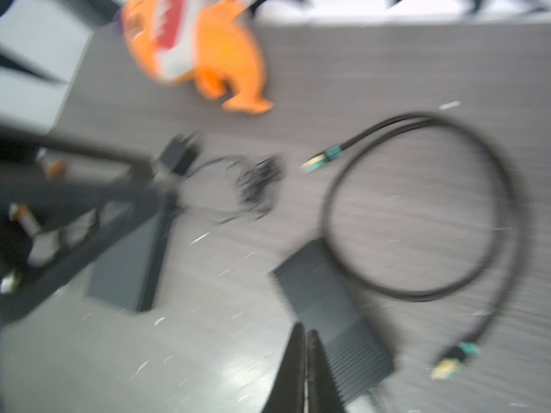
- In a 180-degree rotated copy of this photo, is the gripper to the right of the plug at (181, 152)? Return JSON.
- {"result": "no"}
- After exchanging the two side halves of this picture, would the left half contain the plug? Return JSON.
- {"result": "no"}
